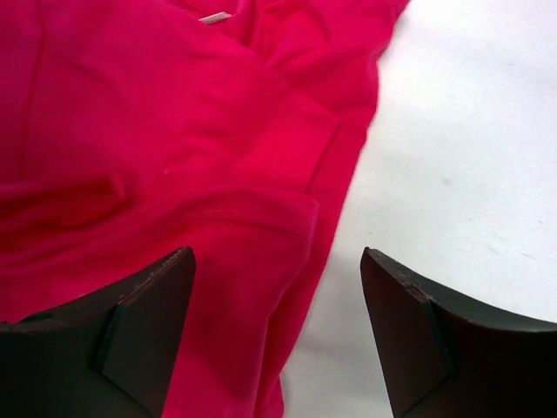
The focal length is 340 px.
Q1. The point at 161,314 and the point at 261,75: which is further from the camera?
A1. The point at 261,75

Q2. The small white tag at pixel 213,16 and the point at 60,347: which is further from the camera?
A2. The small white tag at pixel 213,16

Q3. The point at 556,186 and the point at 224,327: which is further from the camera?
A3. The point at 556,186

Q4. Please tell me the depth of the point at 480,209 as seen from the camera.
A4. 21.7 centimetres

